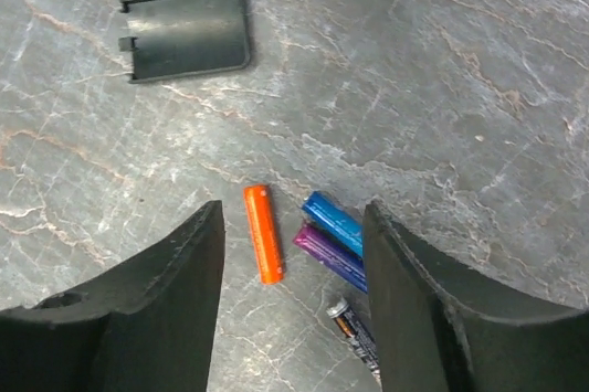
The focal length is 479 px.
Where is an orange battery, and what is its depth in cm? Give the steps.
Pixel: (263, 234)
Opposite edges: (254, 184), (274, 283)
Size in pixels = √((274 − 254)² + (283 − 184)²) = 101 px
Physical size ≈ 4.4 cm
Distance from the camera = focal length × physical size ÷ size in pixels = 479 × 4.4 ÷ 101 = 20.9 cm
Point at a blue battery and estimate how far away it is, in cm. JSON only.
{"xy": [335, 222], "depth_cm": 20.4}
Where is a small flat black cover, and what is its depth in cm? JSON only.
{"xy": [188, 31], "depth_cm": 21.9}
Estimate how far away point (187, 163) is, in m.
0.220
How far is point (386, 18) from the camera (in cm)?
21.1
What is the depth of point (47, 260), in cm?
22.7
